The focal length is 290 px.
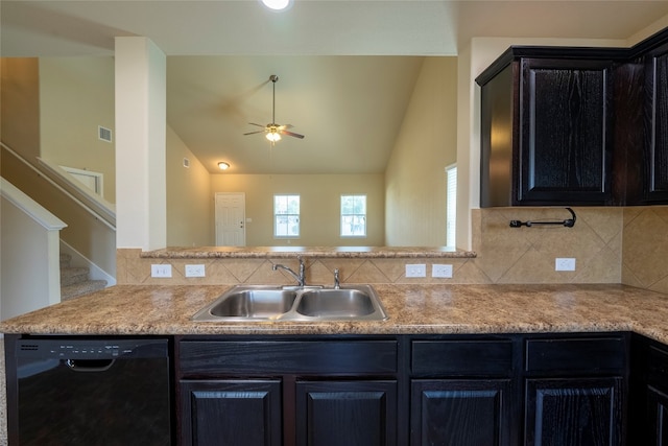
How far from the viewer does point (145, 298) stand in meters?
1.51

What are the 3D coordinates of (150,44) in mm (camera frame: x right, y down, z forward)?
(-1161, -1131, 1836)

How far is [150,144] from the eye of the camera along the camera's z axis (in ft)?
6.02

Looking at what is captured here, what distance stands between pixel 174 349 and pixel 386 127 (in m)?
6.44

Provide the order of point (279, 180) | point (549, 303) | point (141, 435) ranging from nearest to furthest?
point (141, 435)
point (549, 303)
point (279, 180)

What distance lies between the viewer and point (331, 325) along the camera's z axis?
45.1 inches

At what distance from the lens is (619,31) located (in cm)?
171

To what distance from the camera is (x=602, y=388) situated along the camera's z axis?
1169 mm

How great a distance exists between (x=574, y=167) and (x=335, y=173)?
7784mm

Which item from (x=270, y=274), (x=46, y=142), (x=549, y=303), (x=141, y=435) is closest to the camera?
(x=141, y=435)

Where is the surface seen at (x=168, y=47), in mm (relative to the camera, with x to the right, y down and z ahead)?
(-1091, -1156, 1910)

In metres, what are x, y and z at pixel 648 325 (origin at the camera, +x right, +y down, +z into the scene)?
(1.24, 0.40, 1.14)

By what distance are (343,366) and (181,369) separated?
25.5 inches

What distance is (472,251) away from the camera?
181cm

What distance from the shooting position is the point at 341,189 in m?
9.12

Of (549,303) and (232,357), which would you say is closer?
(232,357)

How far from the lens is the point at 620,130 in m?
1.45

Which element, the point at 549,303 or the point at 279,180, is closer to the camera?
the point at 549,303

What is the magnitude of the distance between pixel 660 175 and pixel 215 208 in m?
9.23

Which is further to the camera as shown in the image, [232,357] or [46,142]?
[46,142]

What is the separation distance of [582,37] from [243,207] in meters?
8.48

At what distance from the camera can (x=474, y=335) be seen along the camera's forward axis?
45.7 inches

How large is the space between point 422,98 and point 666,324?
180 inches
